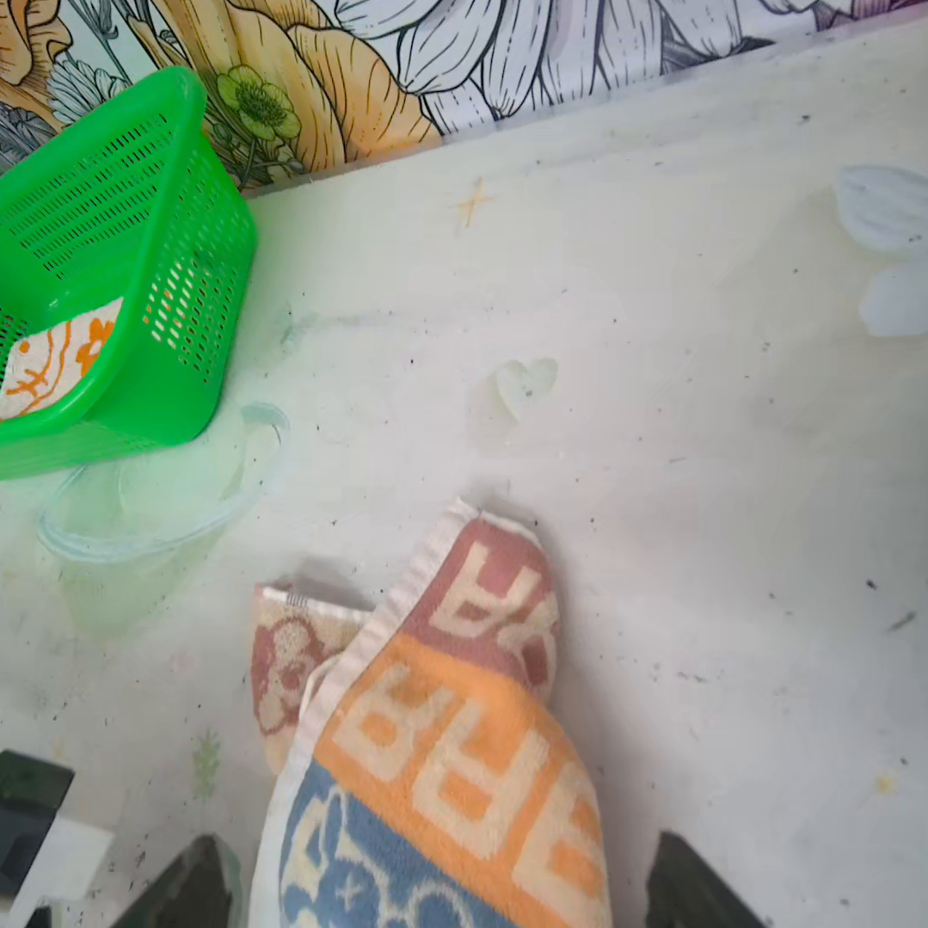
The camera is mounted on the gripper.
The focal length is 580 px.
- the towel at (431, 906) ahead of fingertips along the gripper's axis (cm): 4.9
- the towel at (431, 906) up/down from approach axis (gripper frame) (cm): down: 8.6
